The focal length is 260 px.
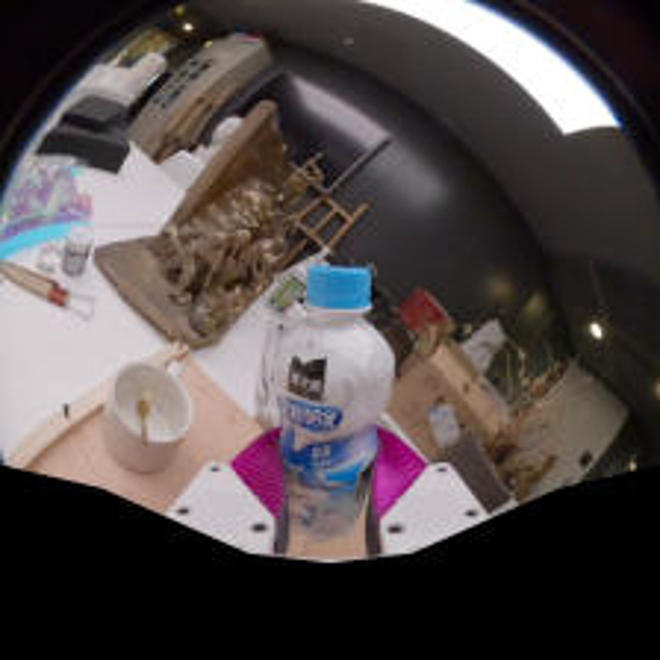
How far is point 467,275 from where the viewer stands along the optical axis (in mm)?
2272

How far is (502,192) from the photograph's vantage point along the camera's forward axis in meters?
1.988

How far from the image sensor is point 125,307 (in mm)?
298

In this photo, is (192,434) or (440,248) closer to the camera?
(192,434)

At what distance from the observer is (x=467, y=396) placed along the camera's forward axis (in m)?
0.706

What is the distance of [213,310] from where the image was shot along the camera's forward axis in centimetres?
37.5

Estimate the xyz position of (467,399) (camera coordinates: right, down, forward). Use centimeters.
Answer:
(41.9, 21.9, 69.8)

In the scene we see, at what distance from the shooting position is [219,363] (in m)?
0.401

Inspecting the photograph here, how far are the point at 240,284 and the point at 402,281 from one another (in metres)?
2.016

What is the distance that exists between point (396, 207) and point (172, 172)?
191.9 centimetres

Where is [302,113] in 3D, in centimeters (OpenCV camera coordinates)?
(-28.9, -209.5, 181.8)

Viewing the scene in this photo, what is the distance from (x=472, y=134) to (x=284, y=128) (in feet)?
6.042

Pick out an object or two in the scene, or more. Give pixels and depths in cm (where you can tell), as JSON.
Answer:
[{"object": "capped water bottle", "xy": [328, 399]}, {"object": "wooden model", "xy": [251, 237]}, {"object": "white cup", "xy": [145, 413], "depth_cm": 21.3}]

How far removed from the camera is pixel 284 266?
2.354 meters

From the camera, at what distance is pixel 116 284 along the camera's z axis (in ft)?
0.973

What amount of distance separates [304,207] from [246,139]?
1988 millimetres

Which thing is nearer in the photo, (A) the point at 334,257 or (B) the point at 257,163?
(B) the point at 257,163

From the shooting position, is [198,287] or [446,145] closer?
[198,287]
